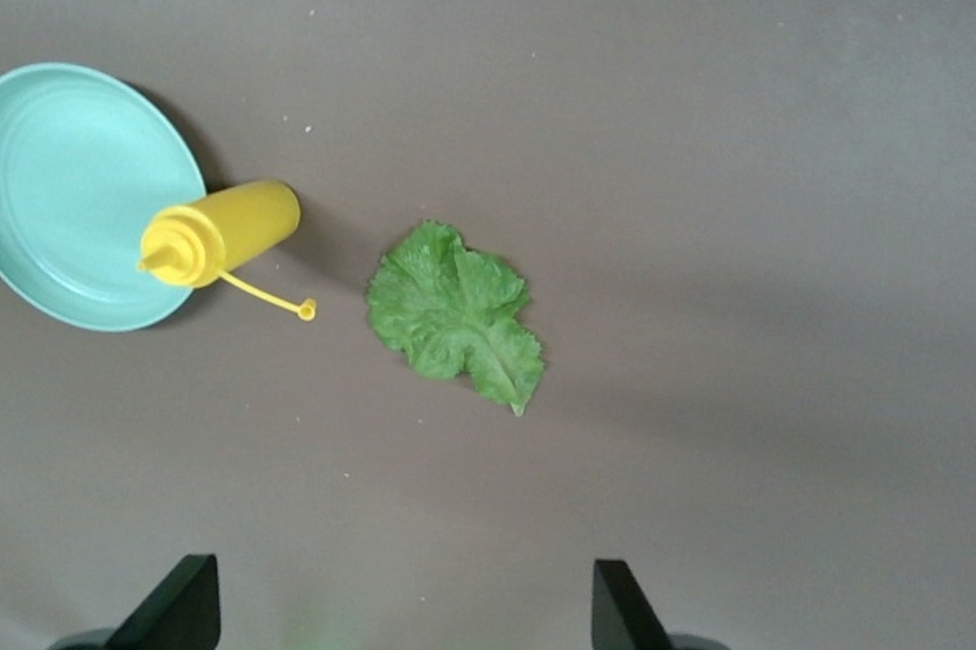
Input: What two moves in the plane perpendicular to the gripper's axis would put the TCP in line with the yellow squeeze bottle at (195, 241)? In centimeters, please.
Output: Go 12.8 centimeters to the left and 9.3 centimeters up.
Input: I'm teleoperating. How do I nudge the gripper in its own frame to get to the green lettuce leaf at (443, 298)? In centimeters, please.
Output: Measured from the fingertips in the gripper's frame, the green lettuce leaf at (443, 298) lies 0.6 centimeters to the right, 5.5 centimeters up and 33.1 centimeters forward.
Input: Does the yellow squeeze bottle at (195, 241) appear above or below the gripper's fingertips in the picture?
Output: In the picture, the yellow squeeze bottle at (195, 241) is above the gripper's fingertips.
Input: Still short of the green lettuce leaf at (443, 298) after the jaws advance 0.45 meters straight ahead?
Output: no
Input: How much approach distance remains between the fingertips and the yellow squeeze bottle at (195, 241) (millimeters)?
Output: Around 196 millimeters forward.
